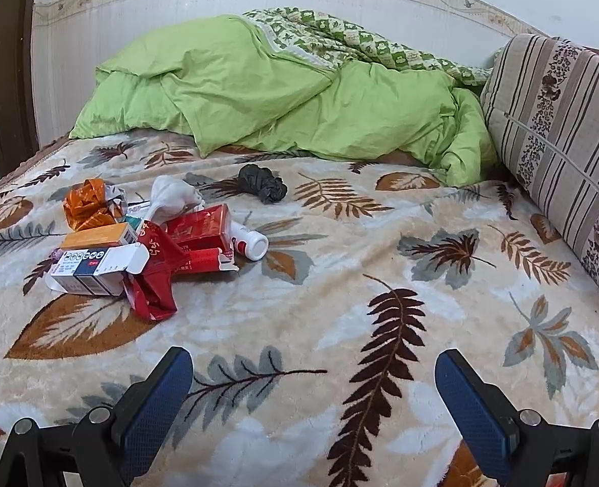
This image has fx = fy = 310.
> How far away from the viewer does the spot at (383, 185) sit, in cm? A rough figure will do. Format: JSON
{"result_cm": 56}
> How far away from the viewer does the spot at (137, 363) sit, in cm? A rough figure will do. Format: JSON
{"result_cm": 20}
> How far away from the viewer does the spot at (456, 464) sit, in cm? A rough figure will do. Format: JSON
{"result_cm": 16}
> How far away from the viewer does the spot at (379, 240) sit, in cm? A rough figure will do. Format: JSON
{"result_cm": 37}
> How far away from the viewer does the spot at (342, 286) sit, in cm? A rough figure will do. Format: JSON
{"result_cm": 31}
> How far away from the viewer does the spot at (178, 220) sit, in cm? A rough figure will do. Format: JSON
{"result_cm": 33}
